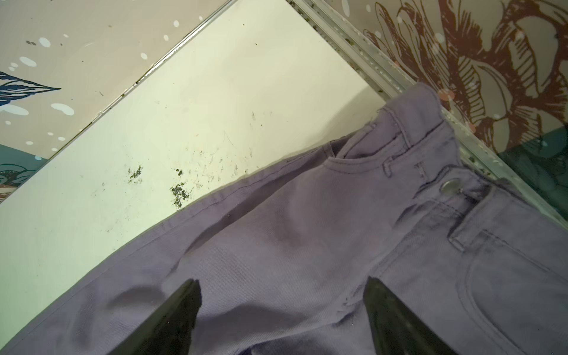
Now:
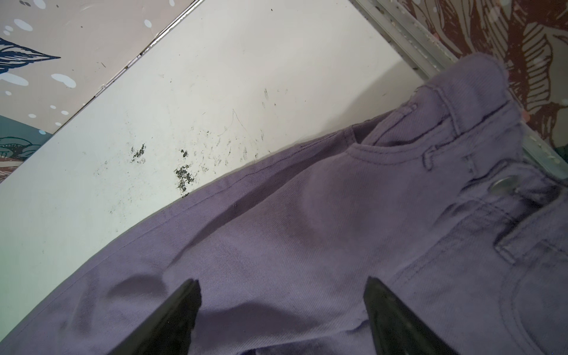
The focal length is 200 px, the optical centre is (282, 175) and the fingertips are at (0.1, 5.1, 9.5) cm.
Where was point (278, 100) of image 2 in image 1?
[264, 122]
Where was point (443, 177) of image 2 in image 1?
[401, 182]
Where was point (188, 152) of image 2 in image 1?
[183, 171]
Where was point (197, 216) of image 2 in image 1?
[194, 227]
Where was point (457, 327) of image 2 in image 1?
[426, 313]
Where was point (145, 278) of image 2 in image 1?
[145, 288]
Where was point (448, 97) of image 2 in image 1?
[399, 118]
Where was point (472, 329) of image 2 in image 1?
[437, 312]
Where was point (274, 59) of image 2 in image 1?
[259, 86]
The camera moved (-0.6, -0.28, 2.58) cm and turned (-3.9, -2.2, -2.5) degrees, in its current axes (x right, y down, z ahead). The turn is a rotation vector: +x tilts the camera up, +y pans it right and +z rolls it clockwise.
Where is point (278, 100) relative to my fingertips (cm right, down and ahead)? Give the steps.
Same point in image 1: (264, 122)
Lens distortion: small
Corrected for the turn = (264, 122) rotated by (3.9, 2.2, 2.5) degrees = (274, 107)
Shift in y = 107 - 100 = 7 px, too small to triangulate
Estimated depth ~ 23.8 cm
Right of the camera ~ -0.5 cm
Down from the camera ~ -8.3 cm
Offset = (right, down, depth) - fingertips = (-0.5, -8.3, 23.8) - (0.1, 5.1, 9.5) = (-0.6, -13.4, 14.3) cm
Between the fingers? no
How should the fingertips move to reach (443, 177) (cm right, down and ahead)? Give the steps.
Same point in image 1: (401, 182)
Lens distortion: small
Corrected for the turn = (401, 182) rotated by (3.9, 2.2, 2.5) degrees = (411, 174)
Shift in x = 411 - 443 = -32 px
Pixels from centre = 411 - 282 = 129 px
Depth = (focal length * move right - pixels from centre * move ahead) / shift = (200 * (-0.6) - 129 * 2.58) / (-32) = (-120 - 332.82) / (-32) = -452.82 / (-32) = 14.2 cm
Right of the camera = (x - centre x) * depth / focal length = (443 - 282) * 14.2 / 200 = 11.4 cm
Down from the camera = (y - centre y) * depth / focal length = (177 - 175) * 14.2 / 200 = 0.1 cm
Offset = (right, down, depth) - fingertips = (11.4, 0.1, 14.2) - (0.1, 5.1, 9.5) = (11.3, -5.0, 4.7) cm
Between the fingers? no
